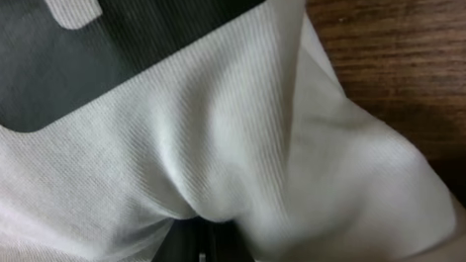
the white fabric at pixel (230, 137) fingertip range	3.6 centimetres
